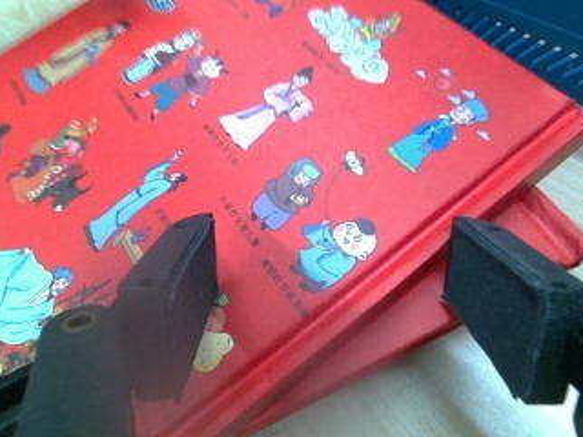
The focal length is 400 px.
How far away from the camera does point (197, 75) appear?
6.48 inches

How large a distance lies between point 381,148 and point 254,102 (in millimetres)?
54

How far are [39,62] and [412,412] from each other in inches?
8.62

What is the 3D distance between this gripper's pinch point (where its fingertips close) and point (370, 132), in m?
0.041

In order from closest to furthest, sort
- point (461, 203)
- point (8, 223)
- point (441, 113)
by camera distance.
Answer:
point (461, 203)
point (441, 113)
point (8, 223)

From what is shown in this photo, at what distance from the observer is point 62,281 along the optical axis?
0.399ft

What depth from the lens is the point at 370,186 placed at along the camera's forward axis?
112 mm

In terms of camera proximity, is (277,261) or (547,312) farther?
(277,261)

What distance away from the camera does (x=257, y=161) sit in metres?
0.129

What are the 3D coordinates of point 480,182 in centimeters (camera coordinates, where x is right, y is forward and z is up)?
(5.0, 10.4, 0.9)

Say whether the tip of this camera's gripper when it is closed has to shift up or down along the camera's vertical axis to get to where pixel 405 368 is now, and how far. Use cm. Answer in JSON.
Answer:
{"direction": "down", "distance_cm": 3.9}

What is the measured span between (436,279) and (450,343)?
3.6 centimetres

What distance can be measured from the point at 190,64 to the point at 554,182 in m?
0.151

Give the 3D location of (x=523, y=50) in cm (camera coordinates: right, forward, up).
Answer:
(9.6, 16.2, 7.0)

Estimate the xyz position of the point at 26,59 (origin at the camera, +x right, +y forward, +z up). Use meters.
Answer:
(-0.130, 0.194, 0.078)

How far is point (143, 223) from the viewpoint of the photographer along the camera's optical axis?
12.6 centimetres

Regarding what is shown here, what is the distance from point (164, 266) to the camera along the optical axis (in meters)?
0.073

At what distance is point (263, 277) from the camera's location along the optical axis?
103 mm

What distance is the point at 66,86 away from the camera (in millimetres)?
178

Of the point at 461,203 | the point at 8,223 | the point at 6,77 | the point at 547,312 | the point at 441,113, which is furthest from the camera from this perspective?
the point at 6,77

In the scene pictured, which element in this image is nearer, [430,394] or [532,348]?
[532,348]

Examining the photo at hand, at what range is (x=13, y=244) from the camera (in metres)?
0.136

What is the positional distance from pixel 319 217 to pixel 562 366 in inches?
2.51

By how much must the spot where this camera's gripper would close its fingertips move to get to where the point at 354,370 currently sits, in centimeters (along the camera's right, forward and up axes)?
(0.8, 0.3, -3.6)

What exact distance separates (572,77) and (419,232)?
4.31 inches

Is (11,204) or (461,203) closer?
(461,203)

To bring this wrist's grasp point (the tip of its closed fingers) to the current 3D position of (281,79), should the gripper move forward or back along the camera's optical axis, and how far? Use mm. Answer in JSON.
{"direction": "forward", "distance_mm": 39}
